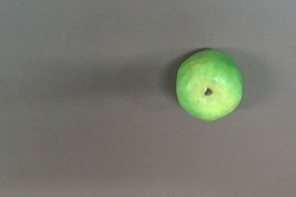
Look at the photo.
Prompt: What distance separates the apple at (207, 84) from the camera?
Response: 40.8 cm.

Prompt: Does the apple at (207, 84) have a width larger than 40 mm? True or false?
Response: True.

